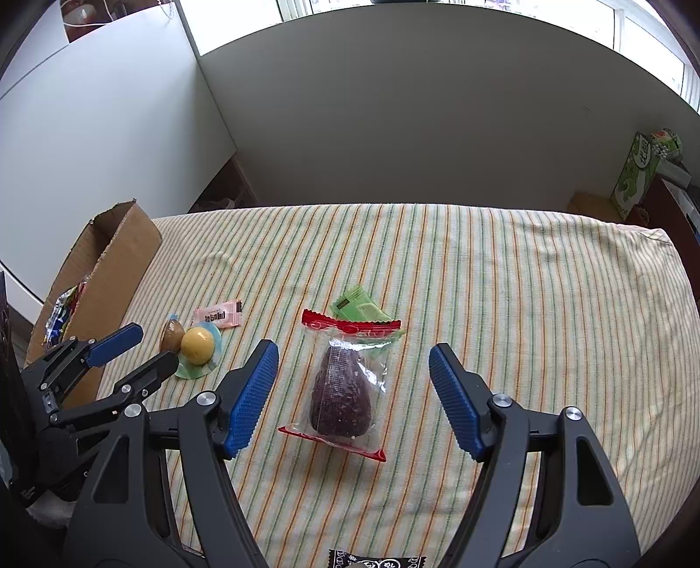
Operator: Where along the depth axis is the striped table at (503,279), counting from the camera (centimetres)?
Robot: 15.9 cm
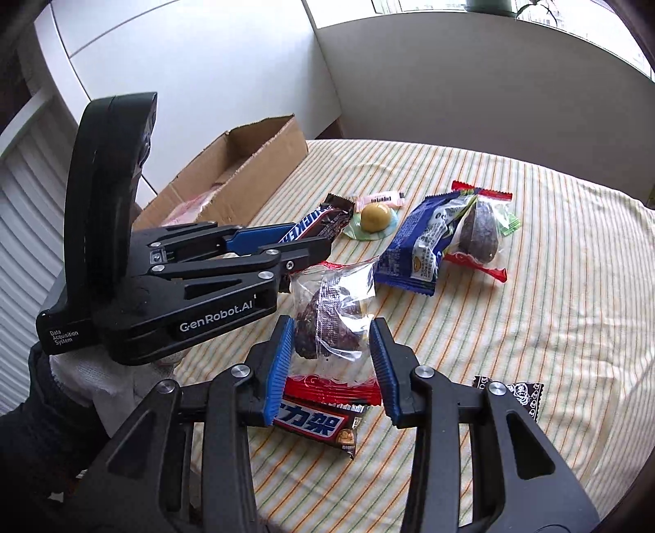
Operator: Where along the depth axis is the blue packet at (425,242), counting from the camera (centimetres)?
Robot: 15.4 cm
